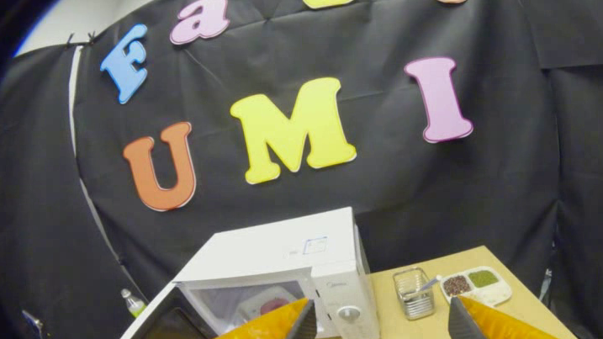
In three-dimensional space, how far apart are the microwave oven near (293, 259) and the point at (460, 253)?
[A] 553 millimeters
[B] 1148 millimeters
[A]
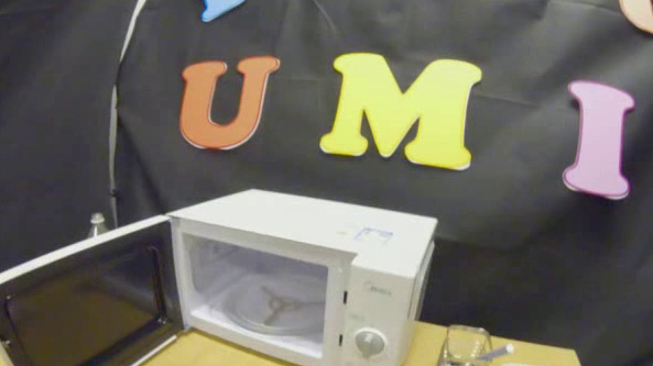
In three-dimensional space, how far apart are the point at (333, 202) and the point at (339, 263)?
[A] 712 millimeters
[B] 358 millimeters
[B]
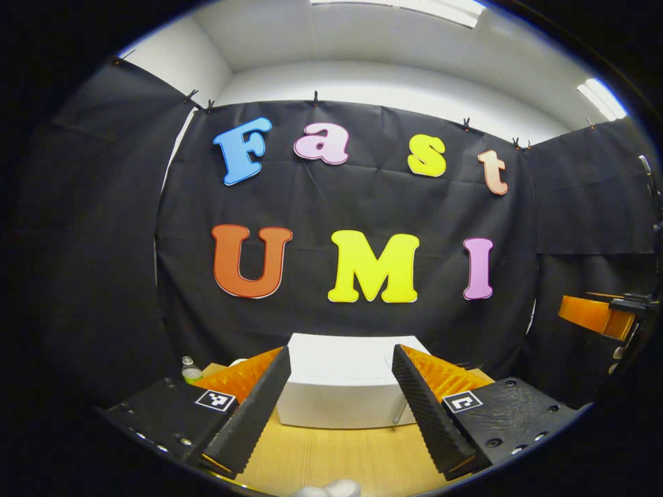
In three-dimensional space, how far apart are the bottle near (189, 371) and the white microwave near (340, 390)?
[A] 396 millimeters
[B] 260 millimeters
[A]
